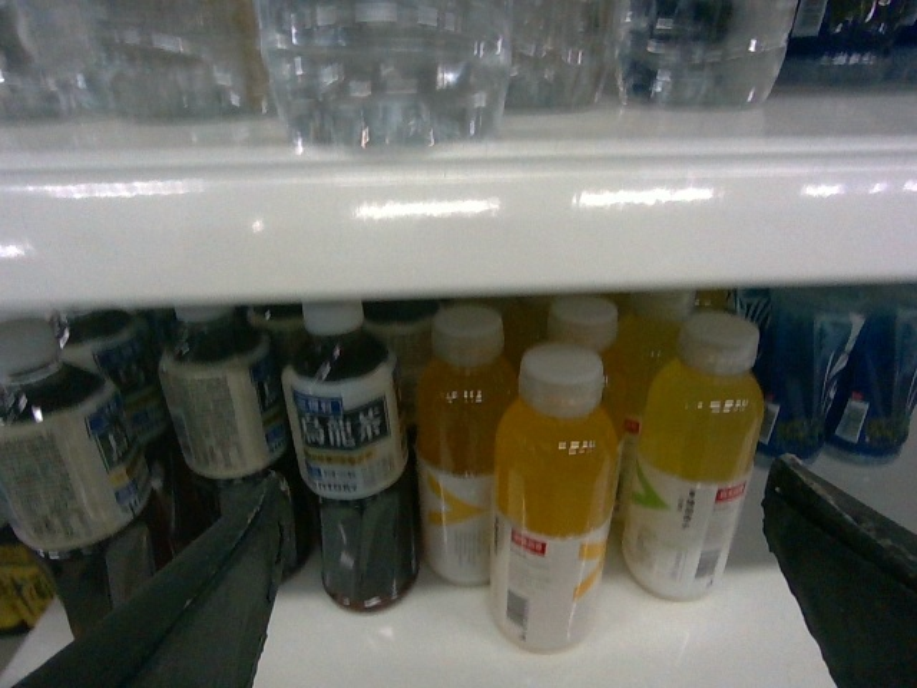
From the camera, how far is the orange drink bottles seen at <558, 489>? Around 29 centimeters
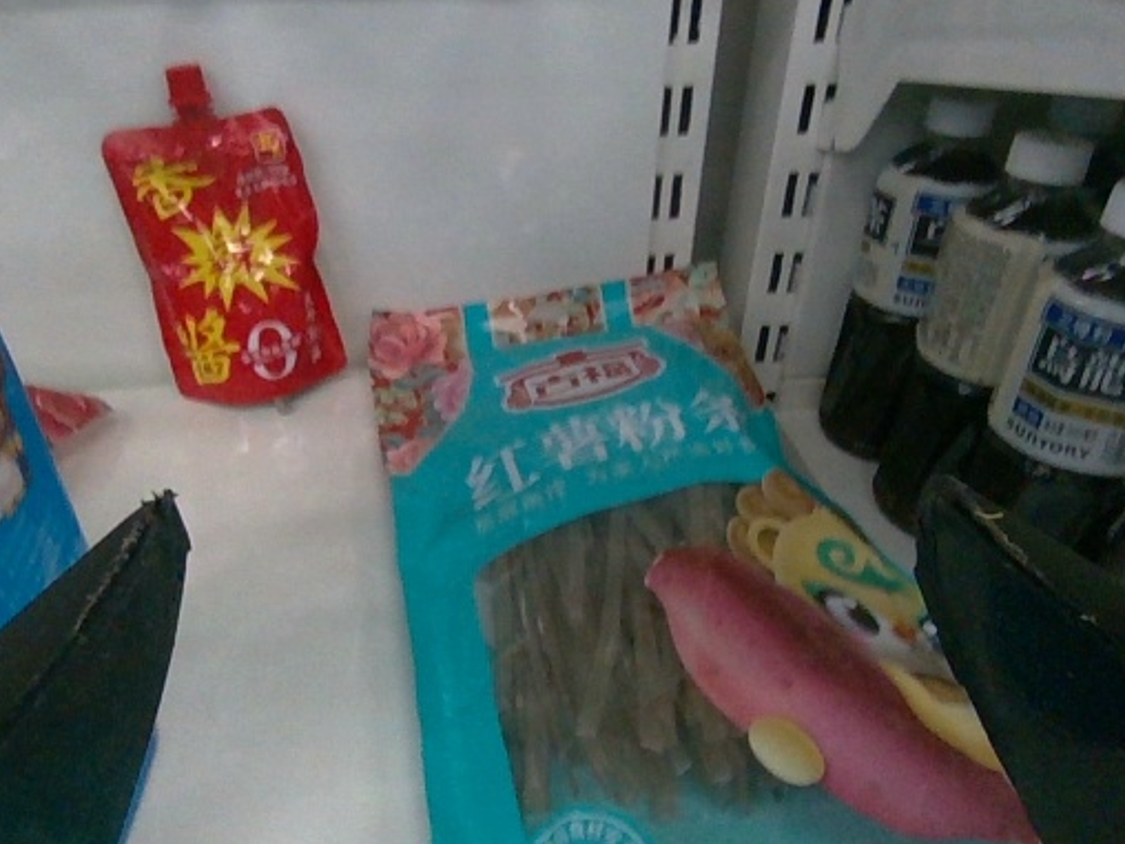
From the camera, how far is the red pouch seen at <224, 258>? Around 45 centimeters
